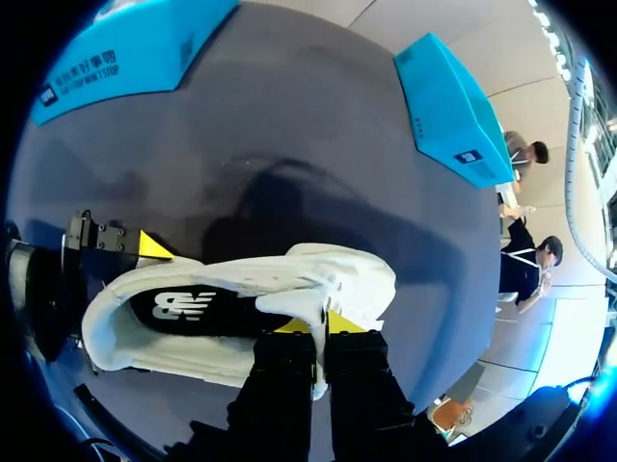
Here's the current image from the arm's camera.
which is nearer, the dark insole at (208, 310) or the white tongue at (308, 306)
the white tongue
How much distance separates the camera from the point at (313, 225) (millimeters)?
232 mm
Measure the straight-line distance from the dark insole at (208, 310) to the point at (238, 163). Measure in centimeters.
15.0 cm
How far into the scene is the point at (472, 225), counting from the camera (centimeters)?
44.7 cm
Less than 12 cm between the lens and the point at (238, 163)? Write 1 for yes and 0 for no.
0
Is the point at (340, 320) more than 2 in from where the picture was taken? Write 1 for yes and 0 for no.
1
